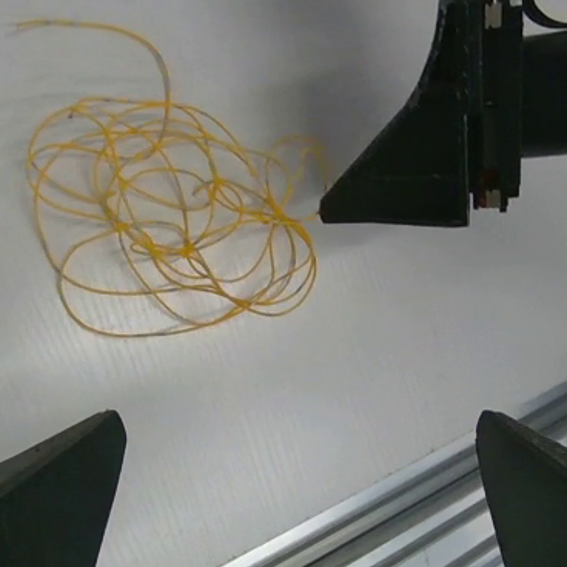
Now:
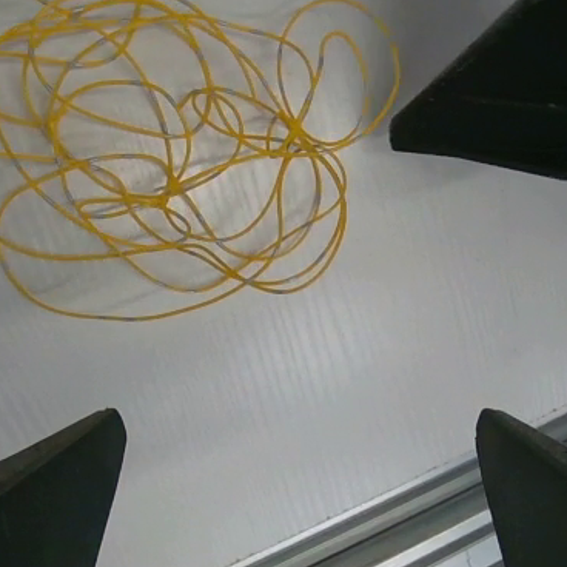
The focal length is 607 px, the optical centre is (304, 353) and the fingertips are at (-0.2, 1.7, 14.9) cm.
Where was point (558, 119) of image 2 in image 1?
[440, 185]
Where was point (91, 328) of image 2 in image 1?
[122, 345]
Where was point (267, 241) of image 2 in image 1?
[260, 285]
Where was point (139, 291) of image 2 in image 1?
[163, 320]
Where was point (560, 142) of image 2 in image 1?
[444, 201]
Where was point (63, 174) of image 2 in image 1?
[114, 234]
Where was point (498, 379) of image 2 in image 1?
[431, 399]
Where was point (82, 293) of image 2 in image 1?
[120, 319]
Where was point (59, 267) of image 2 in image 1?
[105, 299]
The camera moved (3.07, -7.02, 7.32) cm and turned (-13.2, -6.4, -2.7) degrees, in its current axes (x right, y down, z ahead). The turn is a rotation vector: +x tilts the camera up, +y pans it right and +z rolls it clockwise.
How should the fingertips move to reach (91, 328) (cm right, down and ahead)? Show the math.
Same point in image 1: (122, 345)
Lens distortion: small
With the camera's turn undone = (122, 345) rotated by (13.2, 6.4, 2.7) degrees = (193, 197)
Shift in y = 197 - 328 = -131 px
Pixels from centre = 197 - 353 = -156 px
Depth = (focal length · move down - pixels from centre · move ahead) / shift = (607 · (-7.02) - (-156) · 7.32) / (-131) = (-4261.14 - (-1141.92)) / (-131) = -3119.22 / (-131) = 23.8 cm
Right of the camera = (x - centre x) · depth / focal length = (91 - 304) · 23.8 / 607 = -8.4 cm
Down from the camera = (y - centre y) · depth / focal length = (328 - 353) · 23.8 / 607 = -1.0 cm
From the fingertips = (right, down, depth) - fingertips = (-8.4, -1.0, 23.8) - (-0.2, 1.7, 14.9) = (-8.2, -2.7, 8.9) cm
Between the fingers? no
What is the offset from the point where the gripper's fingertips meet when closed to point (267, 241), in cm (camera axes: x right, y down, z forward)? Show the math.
Same point in image 1: (260, 285)
Lens distortion: small
With the camera's turn undone = (260, 285) rotated by (13.2, 6.4, 2.7) degrees = (334, 137)
Shift in y = 137 - 241 = -104 px
Pixels from centre = 137 - 353 = -216 px
Depth = (focal length · move down - pixels from centre · move ahead) / shift = (607 · (-7.02) - (-216) · 7.32) / (-104) = (-4261.14 - (-1581.12)) / (-104) = -2680.02 / (-104) = 25.8 cm
Right of the camera = (x - centre x) · depth / focal length = (267 - 304) · 25.8 / 607 = -1.6 cm
Down from the camera = (y - centre y) · depth / focal length = (241 - 353) · 25.8 / 607 = -4.8 cm
From the fingertips = (right, down, depth) - fingertips = (-1.6, -4.8, 25.8) - (-0.2, 1.7, 14.9) = (-1.4, -6.5, 10.9) cm
Between the fingers? no
